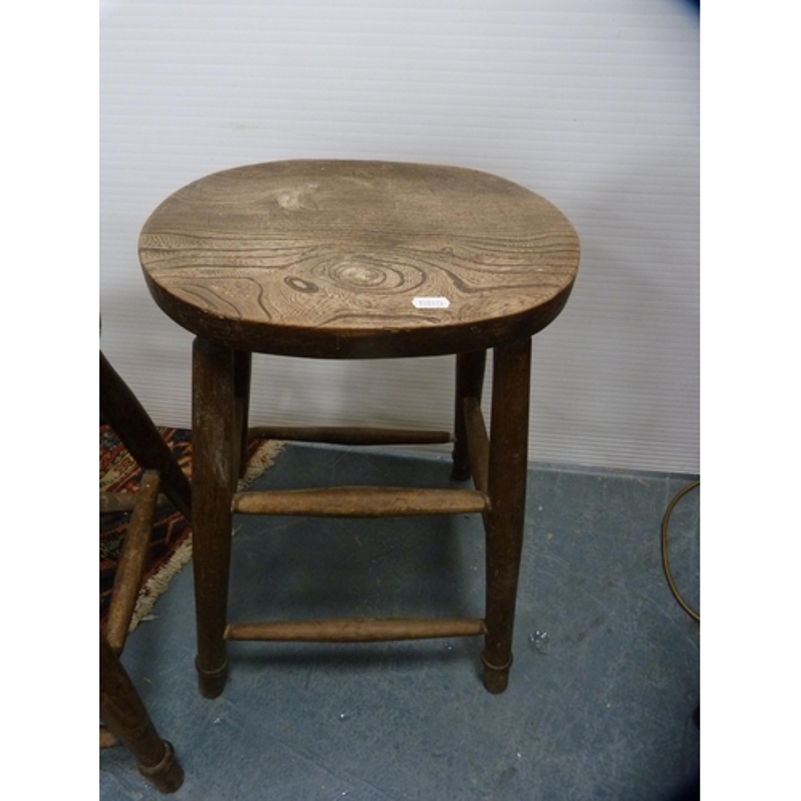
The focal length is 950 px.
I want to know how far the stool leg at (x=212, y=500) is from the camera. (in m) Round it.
1.01 metres
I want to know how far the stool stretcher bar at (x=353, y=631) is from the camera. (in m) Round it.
1.09 metres
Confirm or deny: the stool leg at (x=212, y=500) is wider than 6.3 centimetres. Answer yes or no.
no
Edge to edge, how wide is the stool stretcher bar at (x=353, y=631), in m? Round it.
0.03 metres
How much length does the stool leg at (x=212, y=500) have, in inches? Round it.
15 inches
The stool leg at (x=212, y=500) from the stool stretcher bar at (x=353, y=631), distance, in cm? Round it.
23 centimetres
